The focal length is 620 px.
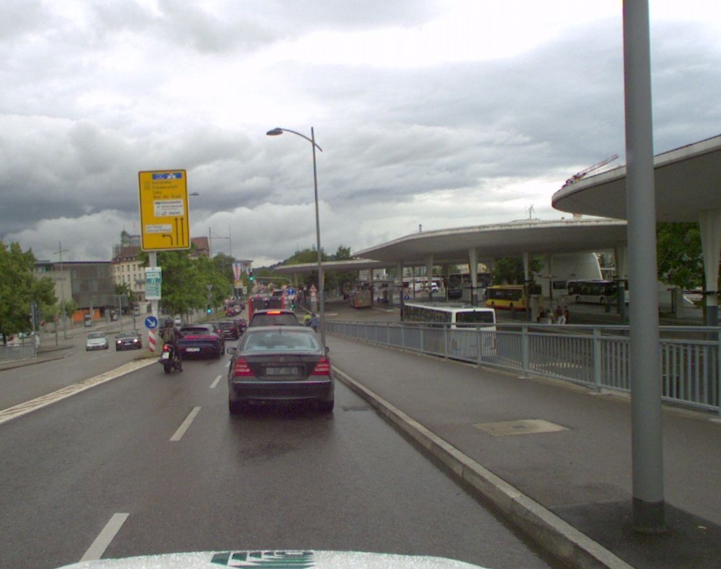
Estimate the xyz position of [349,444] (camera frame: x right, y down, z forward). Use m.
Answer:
(-0.19, 1.90, 7.45)

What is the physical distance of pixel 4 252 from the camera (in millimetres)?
54226

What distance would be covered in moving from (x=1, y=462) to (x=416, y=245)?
4051 centimetres

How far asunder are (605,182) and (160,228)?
18.4 metres

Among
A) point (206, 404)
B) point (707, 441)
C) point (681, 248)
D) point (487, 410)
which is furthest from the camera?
point (681, 248)

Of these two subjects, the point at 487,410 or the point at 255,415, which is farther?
the point at 255,415

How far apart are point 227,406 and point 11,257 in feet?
196

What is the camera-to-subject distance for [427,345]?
19.2 m

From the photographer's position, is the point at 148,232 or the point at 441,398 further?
the point at 148,232

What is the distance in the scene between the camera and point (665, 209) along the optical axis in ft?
74.1

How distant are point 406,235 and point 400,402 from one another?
3562 centimetres

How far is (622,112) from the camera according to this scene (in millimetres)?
4128

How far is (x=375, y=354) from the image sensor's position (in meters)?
20.5

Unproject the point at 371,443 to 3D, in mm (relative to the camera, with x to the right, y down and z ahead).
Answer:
(73, 1925, 7659)

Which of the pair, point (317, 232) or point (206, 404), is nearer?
point (206, 404)

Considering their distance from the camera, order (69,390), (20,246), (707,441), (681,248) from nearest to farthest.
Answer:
(707,441)
(69,390)
(681,248)
(20,246)

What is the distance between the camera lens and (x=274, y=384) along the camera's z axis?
29.6 feet

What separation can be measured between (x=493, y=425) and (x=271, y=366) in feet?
10.8

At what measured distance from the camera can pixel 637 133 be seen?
4047 mm

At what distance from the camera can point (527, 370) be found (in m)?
12.1

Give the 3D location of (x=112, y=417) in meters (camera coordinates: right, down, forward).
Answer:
(-3.90, 2.06, 9.12)

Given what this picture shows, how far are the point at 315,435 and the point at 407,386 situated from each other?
3.92 m

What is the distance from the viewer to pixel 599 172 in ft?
64.2
